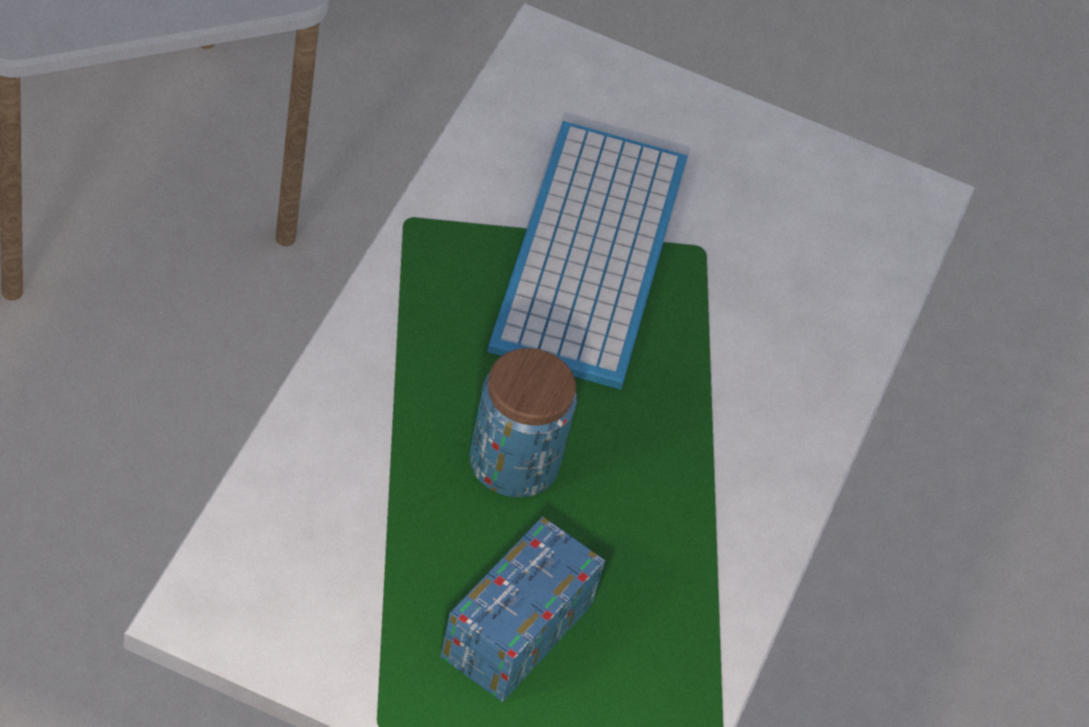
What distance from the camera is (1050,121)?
13.518 ft

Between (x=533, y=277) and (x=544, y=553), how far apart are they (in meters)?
0.35

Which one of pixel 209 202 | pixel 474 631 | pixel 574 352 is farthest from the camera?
pixel 209 202

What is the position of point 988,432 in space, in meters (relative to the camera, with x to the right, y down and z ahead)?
(0.604, 0.094, 3.742)

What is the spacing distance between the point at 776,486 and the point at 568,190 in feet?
1.24

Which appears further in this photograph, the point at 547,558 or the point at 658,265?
the point at 658,265

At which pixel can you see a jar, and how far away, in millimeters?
[523,422], 2386 millimeters

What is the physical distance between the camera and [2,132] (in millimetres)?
3383

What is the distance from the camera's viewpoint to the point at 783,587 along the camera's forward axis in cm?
246.0

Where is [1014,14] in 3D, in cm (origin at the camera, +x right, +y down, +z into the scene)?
(72.7, -53.9, 425.0)

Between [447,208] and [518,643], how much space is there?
54.4 centimetres

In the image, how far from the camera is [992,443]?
373.2 centimetres

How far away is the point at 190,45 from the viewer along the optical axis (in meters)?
3.36

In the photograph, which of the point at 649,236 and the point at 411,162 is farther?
the point at 411,162

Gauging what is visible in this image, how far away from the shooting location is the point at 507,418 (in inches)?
94.20

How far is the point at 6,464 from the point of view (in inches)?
137.18

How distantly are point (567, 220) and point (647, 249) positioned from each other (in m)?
0.08

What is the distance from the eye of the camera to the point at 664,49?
13.438 feet
